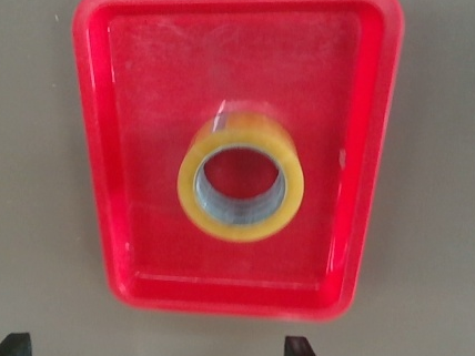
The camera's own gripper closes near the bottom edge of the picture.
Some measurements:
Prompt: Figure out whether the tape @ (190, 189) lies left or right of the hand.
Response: Right.

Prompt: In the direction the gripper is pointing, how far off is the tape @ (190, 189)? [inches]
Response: 9.2 in.

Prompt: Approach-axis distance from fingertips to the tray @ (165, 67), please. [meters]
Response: 0.248 m.

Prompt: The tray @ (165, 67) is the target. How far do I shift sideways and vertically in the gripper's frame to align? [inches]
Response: Left by 0.4 in, up by 5.7 in.

